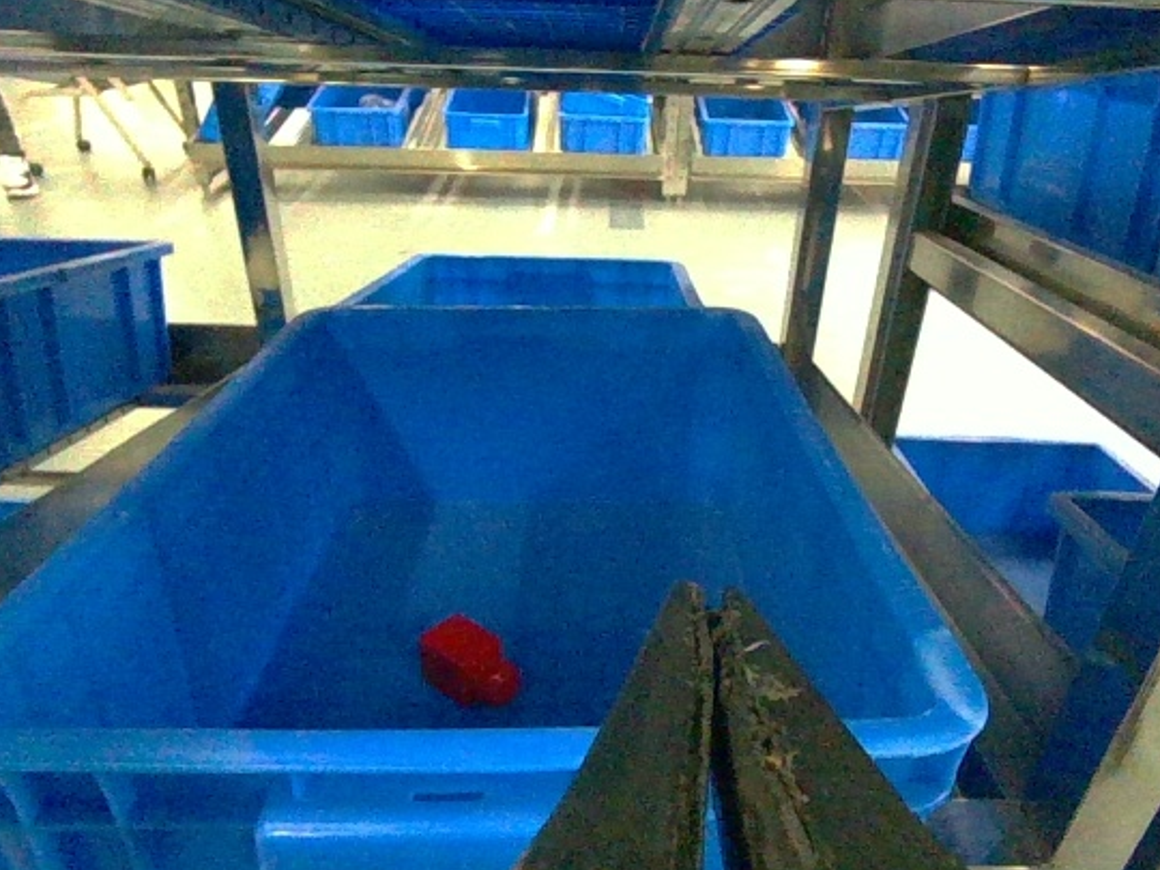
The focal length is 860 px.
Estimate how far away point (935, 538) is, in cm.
61.4
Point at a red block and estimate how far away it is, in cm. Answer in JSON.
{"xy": [465, 664], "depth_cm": 46.9}
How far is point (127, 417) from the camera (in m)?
1.051
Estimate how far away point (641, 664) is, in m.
0.082
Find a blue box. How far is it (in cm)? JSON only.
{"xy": [194, 697], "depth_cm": 40.3}
